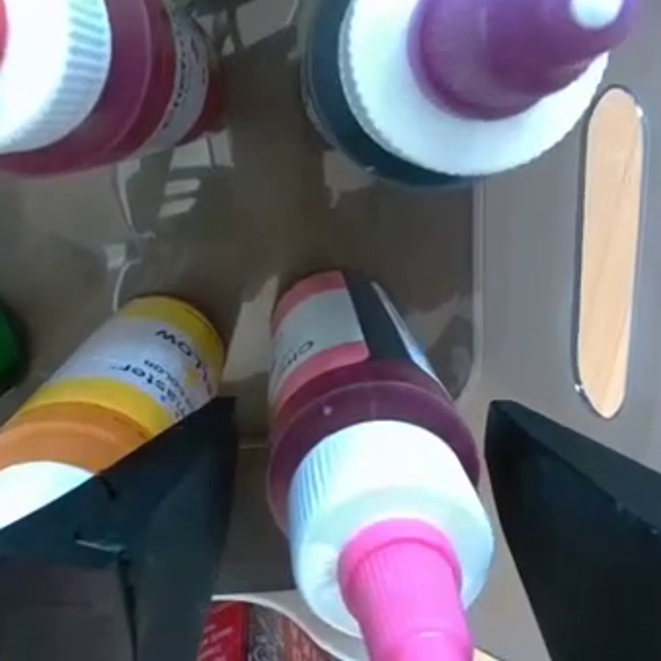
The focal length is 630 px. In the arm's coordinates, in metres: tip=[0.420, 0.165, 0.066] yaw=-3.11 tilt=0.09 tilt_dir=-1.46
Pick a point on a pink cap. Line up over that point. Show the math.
Pink cap: at (398, 560)
Going straight down, the gripper lands at: (360, 426)
Gap right in the image ≈ 0.001 m
Gap up in the image ≈ 0.002 m
Image right, in the arm's axes = (cos(yaw), sin(yaw)) = (cos(-3.11), sin(-3.11)) = (-1.000, -0.032)
Image up, in the arm's axes = (-sin(yaw), cos(yaw)) = (0.032, -1.000)
Move = gap right · image right + gap up · image up = 0.001 · (-1.000, -0.032) + 0.002 · (0.032, -1.000) = (-0.001, -0.002) m
New position = tip + move = (0.420, 0.165) + (-0.001, -0.002) = (0.419, 0.163) m
Length of the move = √((-0.001)² + (-0.002)²) = 0.002 m
Lined up to begin with (within 0.02 m)? 0.002 < 0.02, so yes
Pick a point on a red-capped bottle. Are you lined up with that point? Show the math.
Red-capped bottle: at (30, 65)
Going straight down, the gripper lands at: (360, 426)
Gap right in the image ≈ -0.037 m
Gap up in the image ≈ 0.054 m
Image right, in the arm's axes = (cos(yaw), sin(yaw)) = (cos(-3.11), sin(-3.11)) = (-1.000, -0.032)
Image up, in the arm's axes = (-sin(yaw), cos(yaw)) = (0.032, -1.000)
Move = gap right · image right + gap up · image up = -0.037 · (-1.000, -0.032) + 0.054 · (0.032, -1.000) = (0.039, -0.053) m
New position = tip + move = (0.420, 0.165) + (0.039, -0.053) = (0.459, 0.112) m
Length of the move = √(0.039² + (-0.053)²) = 0.066 m
Lined up (within 0.02 m)? 0.066 ≥ 0.02, so no
